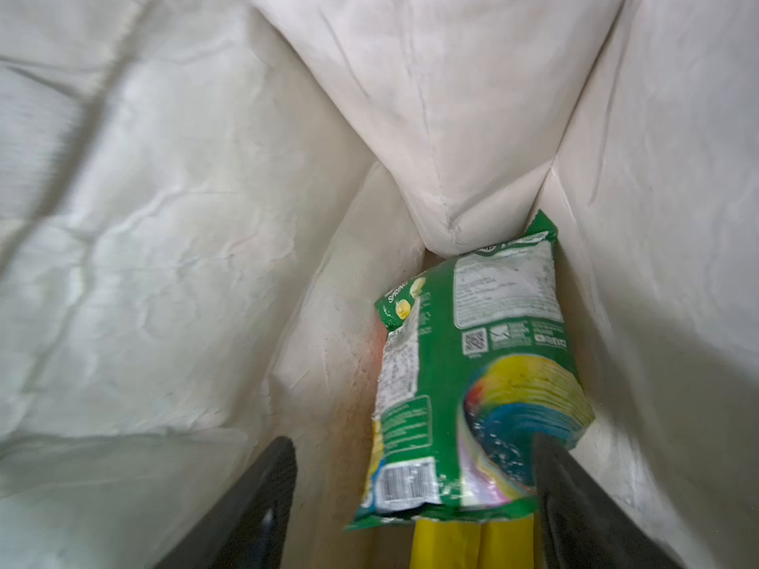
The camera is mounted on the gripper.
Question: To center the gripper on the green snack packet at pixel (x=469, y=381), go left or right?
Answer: Right.

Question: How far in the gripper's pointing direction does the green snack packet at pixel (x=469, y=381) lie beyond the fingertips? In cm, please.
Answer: Roughly 6.3 cm.

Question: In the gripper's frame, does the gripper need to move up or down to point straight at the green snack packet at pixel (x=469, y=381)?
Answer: Down.

